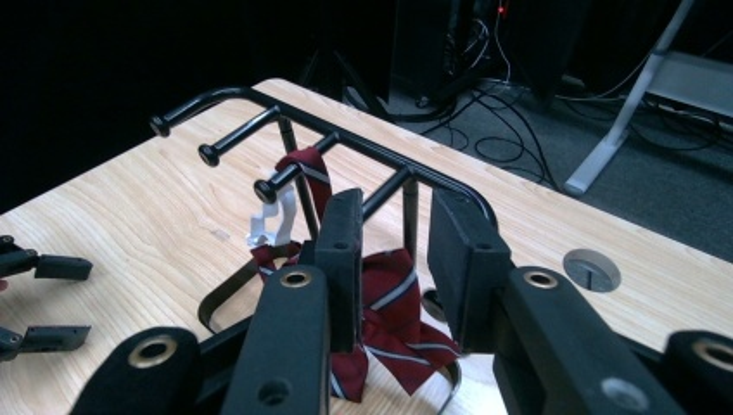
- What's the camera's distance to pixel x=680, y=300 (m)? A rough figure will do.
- 0.32 meters.
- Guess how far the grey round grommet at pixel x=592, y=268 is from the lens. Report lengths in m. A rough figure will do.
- 0.36 meters.
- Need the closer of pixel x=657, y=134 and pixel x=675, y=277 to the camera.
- Pixel x=675, y=277.
